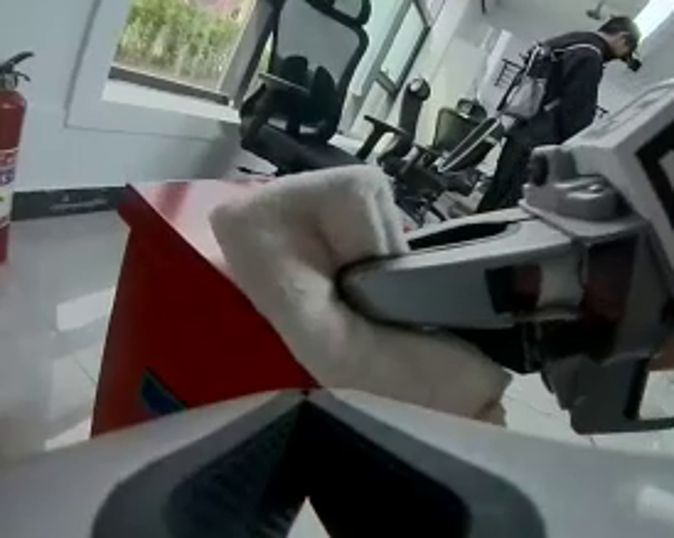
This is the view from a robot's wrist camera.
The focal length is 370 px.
If I drew a straight line from the point at column 601, row 212 to the point at column 412, row 357, how long would it be? Give it in mm. A rough figure will do. -> Just about 105 millimeters.
For this image, determine the depth of the point at column 426, row 296. Give it in mm. A rough figure will do. -> Somewhere near 162 millimeters.
Kindly provide the distance between the point at column 611, row 367 and the point at column 426, row 296. Give it in mm. A rough figure will do. -> Estimated: 95 millimeters.
How much distance separates the camera from the point at column 404, row 175? Give it in mm. A rough figure will do. -> It's 2763 millimeters away.
Report the depth value at the point at column 611, row 367. Give it in mm. A rough figure will do. -> That's 155 millimeters.
am i right that the point at column 601, row 212 is further from camera than the point at column 3, row 386 -> no
distance camera the point at column 412, row 357
Give it in mm. A rough figure will do. -> 180 millimeters from the camera.
please estimate depth for the point at column 38, row 207
Give it in mm. A rough figure will do. -> It's 873 millimeters away.
